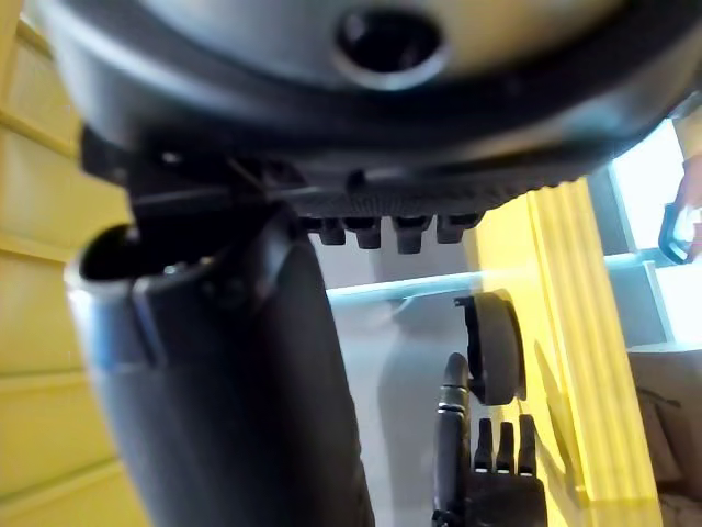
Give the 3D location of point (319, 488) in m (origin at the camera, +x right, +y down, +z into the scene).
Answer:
(-0.007, 0.041, 0.063)

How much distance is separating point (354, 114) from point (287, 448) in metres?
0.06

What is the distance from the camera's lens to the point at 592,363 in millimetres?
233

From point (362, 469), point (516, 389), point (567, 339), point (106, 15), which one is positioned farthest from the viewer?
point (516, 389)

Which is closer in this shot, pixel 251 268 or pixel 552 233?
pixel 251 268

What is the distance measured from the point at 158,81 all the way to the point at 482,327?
351 mm

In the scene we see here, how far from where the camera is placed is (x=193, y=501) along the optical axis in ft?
0.18

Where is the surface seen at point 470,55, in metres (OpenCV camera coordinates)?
(0.015, -0.029, 0.044)

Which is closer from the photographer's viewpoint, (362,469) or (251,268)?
(251,268)

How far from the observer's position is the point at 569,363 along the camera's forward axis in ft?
0.77

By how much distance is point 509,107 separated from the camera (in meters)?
0.05

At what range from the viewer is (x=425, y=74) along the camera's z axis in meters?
0.04

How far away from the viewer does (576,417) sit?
0.23 metres

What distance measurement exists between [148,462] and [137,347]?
0.80 inches

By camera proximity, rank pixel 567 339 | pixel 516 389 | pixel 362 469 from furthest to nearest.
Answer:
pixel 516 389, pixel 567 339, pixel 362 469

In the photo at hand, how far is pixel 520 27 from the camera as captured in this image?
0.135 ft

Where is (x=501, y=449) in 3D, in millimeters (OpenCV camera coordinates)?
(124, 154, 288)

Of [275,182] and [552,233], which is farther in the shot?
[552,233]

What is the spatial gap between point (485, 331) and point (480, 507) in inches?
6.23

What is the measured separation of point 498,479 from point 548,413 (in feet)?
0.21

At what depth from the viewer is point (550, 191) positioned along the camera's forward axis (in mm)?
249

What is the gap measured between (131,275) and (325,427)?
0.04m

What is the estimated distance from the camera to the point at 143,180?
5.5 cm
